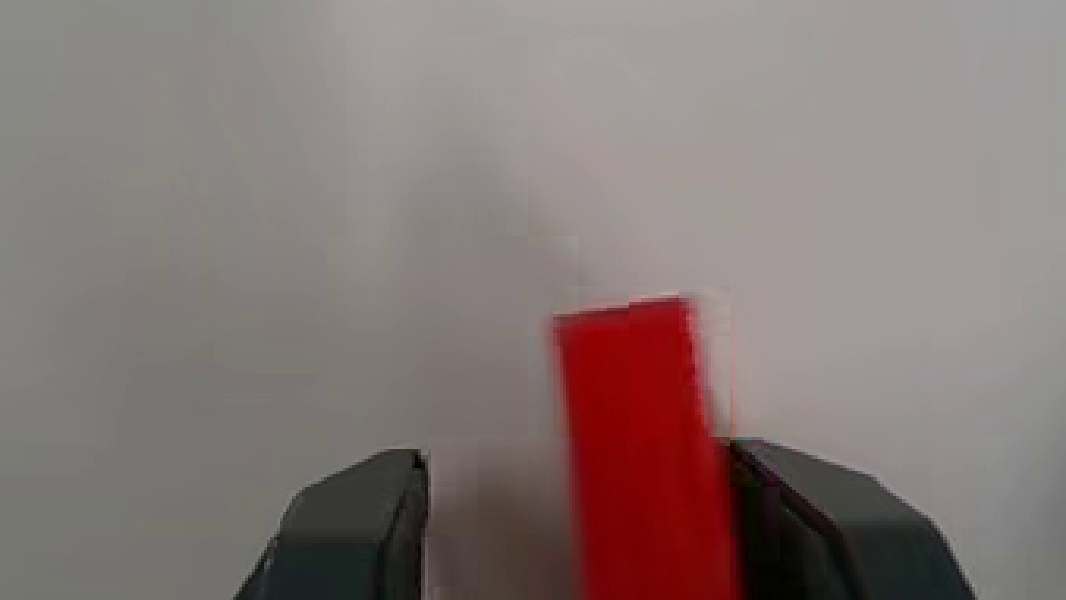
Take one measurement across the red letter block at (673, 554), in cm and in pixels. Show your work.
Actual size ~ 1.1 cm
Endpoints: (578, 567), (737, 547)
Size in pixels = sqrt((737 - 578)**2 + (567 - 547)**2) = 160 px
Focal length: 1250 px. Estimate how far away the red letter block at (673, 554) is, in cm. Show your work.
Depth = focal length * actual size / size in pixels = 1250 * 1.1 / 160 = 8.6 cm
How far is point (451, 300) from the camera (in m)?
0.118
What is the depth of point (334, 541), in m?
0.075
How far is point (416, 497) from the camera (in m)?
0.086
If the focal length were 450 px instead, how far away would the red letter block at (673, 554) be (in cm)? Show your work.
Depth = focal length * actual size / size in pixels = 450 * 1.1 / 160 = 3.1 cm
